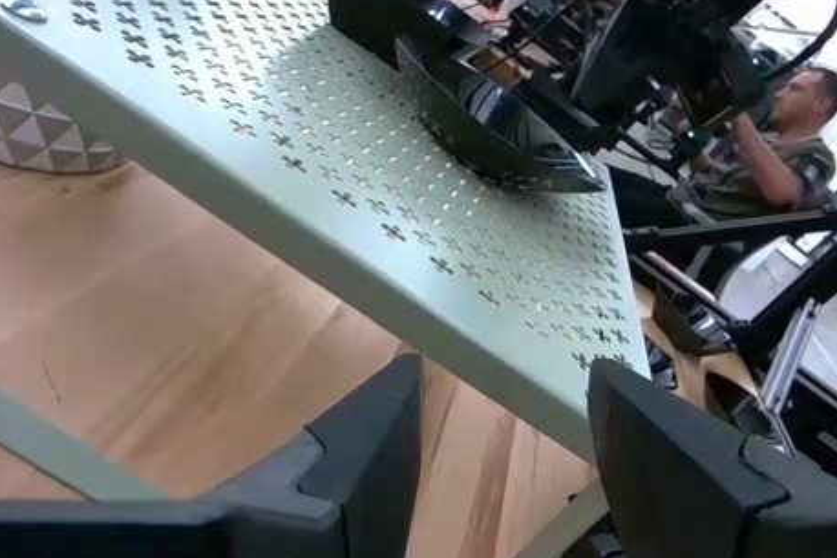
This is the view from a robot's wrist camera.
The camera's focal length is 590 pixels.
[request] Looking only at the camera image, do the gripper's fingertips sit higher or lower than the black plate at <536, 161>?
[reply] lower
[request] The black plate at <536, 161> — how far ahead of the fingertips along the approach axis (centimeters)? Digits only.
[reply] 13.0
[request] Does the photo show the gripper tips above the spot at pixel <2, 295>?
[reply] no
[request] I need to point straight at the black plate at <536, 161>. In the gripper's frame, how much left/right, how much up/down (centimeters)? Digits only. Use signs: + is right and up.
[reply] +1.7, +2.3
